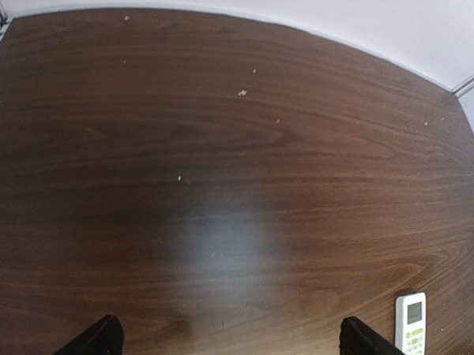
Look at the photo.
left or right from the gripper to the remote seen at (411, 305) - right
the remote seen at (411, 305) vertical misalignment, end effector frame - down by 0.16 m
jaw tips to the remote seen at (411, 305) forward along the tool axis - 0.13 m
